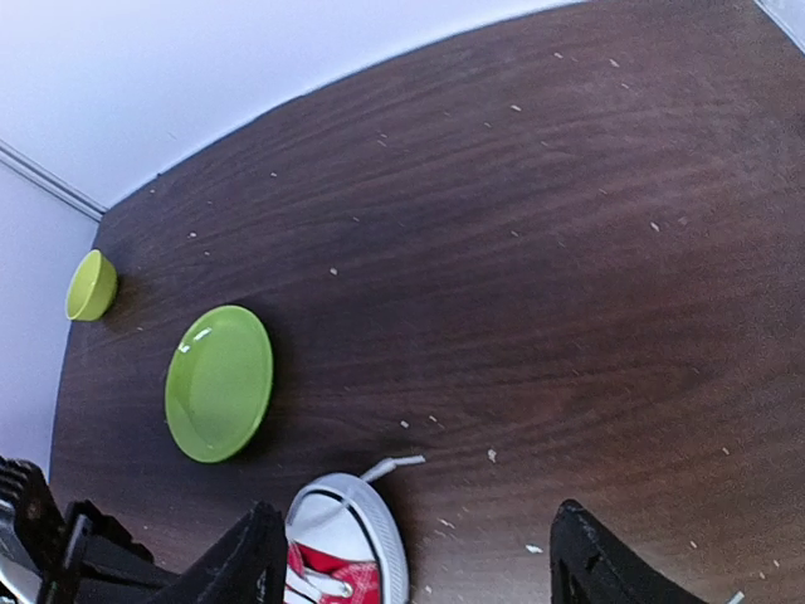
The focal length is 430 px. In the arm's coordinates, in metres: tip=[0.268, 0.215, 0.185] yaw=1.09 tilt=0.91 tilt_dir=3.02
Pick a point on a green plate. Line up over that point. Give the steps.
Green plate: pixel (219, 383)
Spot straight below the gripper: (535, 492)
Error right in the picture ≈ -0.278 m
Error up in the picture ≈ 0.096 m
Picture right, in the arm's axes = (cos(yaw), sin(yaw)) = (cos(1.09), sin(1.09)) = (0.462, 0.887)
Picture up, in the arm's axes = (-sin(yaw), cos(yaw)) = (-0.887, 0.462)
Move = error right × picture right + error up × picture up = -0.278 × (0.462, 0.887) + 0.096 × (-0.887, 0.462) = (-0.214, -0.202) m
Goal = tip + move = (0.268, 0.215) + (-0.214, -0.202) = (0.054, 0.013) m
Length of the move = √((-0.214)² + (-0.202)²) = 0.294 m
Lined up before moving (within 0.02 m)? 0.294 ≥ 0.02, so no
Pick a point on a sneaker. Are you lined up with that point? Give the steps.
Sneaker: pixel (345, 544)
Spot straight below the gripper: (535, 492)
Error right in the picture ≈ -0.110 m
Error up in the picture ≈ -0.029 m
Picture right, in the arm's axes = (cos(yaw), sin(yaw)) = (cos(1.09), sin(1.09)) = (0.462, 0.887)
Picture up, in the arm's axes = (-sin(yaw), cos(yaw)) = (-0.887, 0.462)
Move = error right × picture right + error up × picture up = -0.110 × (0.462, 0.887) + (-0.029) × (-0.887, 0.462) = (-0.025, -0.111) m
Goal = tip + move = (0.268, 0.215) + (-0.025, -0.111) = (0.243, 0.104) m
Length of the move = √((-0.025)² + (-0.111)²) = 0.114 m
Lined up (within 0.02 m)? 0.114 ≥ 0.02, so no
